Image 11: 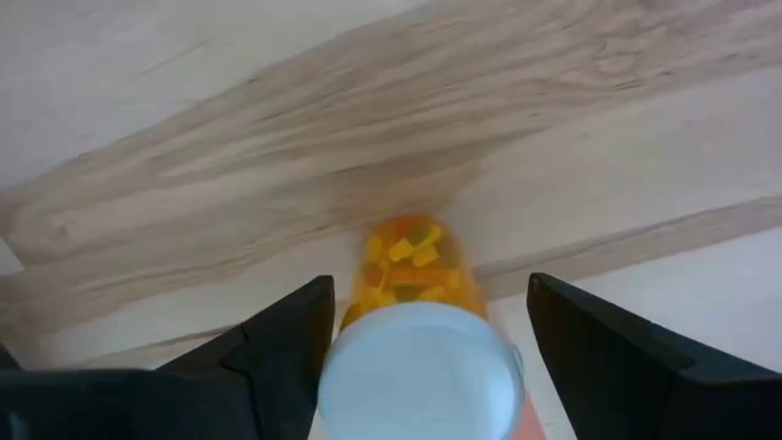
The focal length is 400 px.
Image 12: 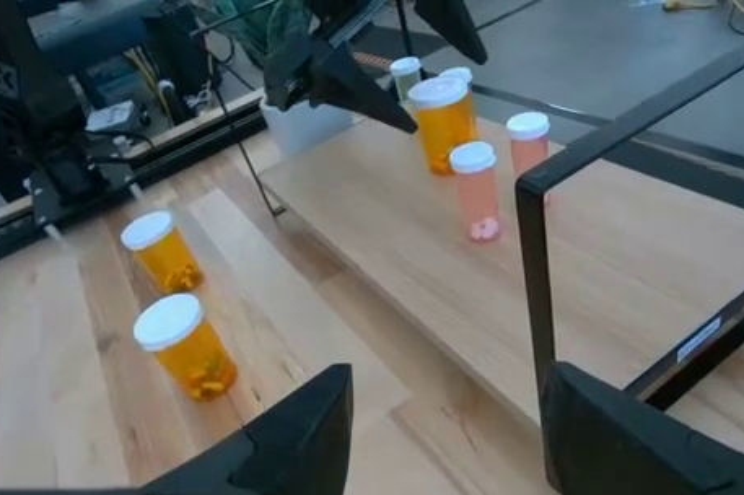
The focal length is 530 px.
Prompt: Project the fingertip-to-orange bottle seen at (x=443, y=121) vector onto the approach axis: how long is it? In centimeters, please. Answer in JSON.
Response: {"value_cm": 32.9}

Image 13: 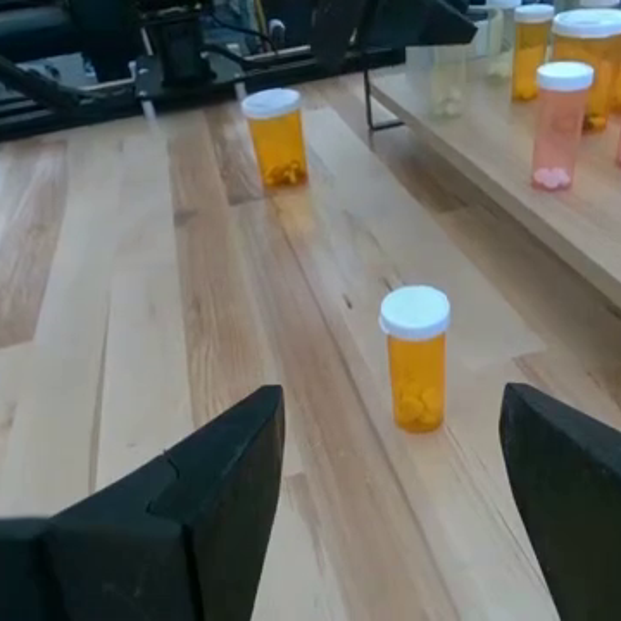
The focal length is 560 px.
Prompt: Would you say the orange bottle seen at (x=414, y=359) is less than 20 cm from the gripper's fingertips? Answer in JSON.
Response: {"value": true}

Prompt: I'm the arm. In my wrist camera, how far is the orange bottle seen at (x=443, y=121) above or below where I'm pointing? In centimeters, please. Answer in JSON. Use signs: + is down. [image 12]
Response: {"down_cm": -3.8}

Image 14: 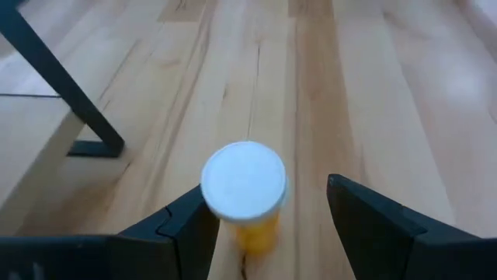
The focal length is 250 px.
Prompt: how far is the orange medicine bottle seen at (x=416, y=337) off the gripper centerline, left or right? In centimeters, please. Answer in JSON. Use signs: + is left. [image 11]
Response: {"left_cm": 0.6}

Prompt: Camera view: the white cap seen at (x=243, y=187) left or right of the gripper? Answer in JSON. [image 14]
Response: {"value": "left"}

